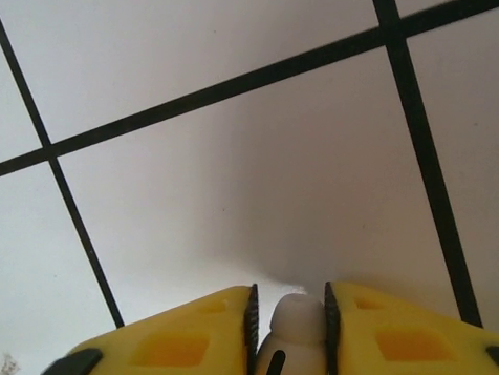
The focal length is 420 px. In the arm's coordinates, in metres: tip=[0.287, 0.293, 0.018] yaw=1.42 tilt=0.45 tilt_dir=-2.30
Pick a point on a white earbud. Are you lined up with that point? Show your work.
White earbud: pixel (293, 362)
Going straight down, the gripper lands at: (291, 305)
Offset right in the image ~ 0.002 m
Offset up in the image ~ -0.010 m
Image right, in the arm's axes = (cos(yaw), sin(yaw)) = (cos(1.42), sin(1.42)) = (0.150, 0.989)
Image up, in the arm's axes = (-sin(yaw), cos(yaw)) = (-0.989, 0.150)
Move = offset right * image right + offset up * image up = 0.002 * (0.150, 0.989) + (-0.010) * (-0.989, 0.150) = (0.010, 0.000) m
Goal = tip + move = (0.287, 0.293) + (0.010, 0.000) = (0.297, 0.293) m
Length of the move = sqrt(0.010**2 + 0.000**2) = 0.010 m
Lined up (within 0.02 m)? 0.010 < 0.02, so yes
